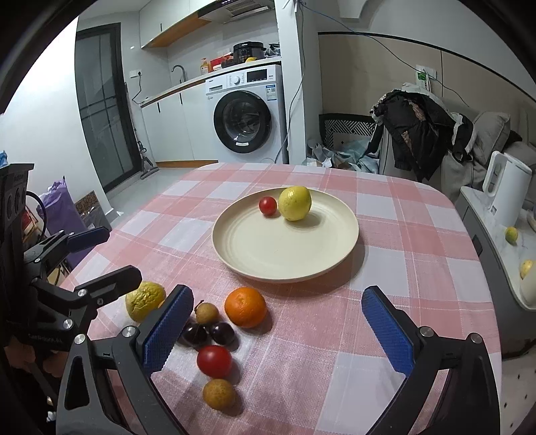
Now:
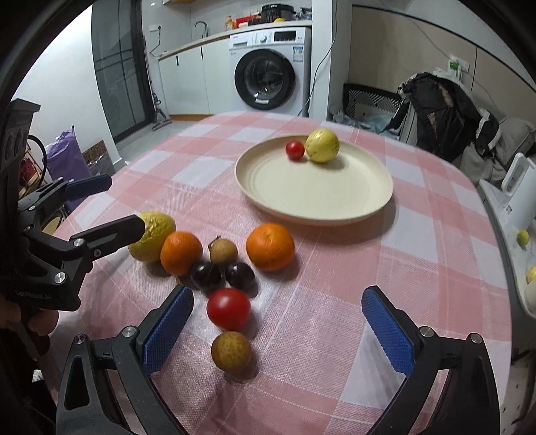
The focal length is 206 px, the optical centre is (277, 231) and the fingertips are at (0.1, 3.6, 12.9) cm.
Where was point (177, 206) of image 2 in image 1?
[165, 271]
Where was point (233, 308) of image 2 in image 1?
[219, 360]
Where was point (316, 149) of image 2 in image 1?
[287, 208]
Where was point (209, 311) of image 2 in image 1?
[199, 363]
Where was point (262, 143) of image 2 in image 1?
[238, 202]
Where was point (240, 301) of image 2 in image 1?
[223, 354]
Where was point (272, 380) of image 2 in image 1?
[255, 415]
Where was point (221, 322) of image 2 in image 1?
[209, 371]
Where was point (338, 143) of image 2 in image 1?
[309, 196]
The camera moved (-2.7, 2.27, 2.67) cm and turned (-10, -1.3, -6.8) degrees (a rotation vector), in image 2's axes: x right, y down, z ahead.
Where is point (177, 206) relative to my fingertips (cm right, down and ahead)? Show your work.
In image 1: (165, 271)
Lens distortion: too large to triangulate
Depth by eye: about 23.0 cm
Right of the camera: about -12.4 cm
Down from the camera: about -3.0 cm
Offset = (right, down, depth) - fingertips = (-12.4, -3.0, 23.0) - (0.1, 3.6, 12.9) = (-12.5, -6.6, 10.1) cm
Between the fingers? no
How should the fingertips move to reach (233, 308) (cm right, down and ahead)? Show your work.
In image 1: (219, 360)
Lens distortion: too large to triangulate
Depth by eye: about 12.3 cm
Right of the camera: about -2.8 cm
Down from the camera: about 4.9 cm
Offset = (right, down, depth) - fingertips = (-2.8, 4.9, 12.3) - (0.1, 3.6, 12.9) = (-2.9, 1.3, -0.6) cm
Between the fingers? maybe
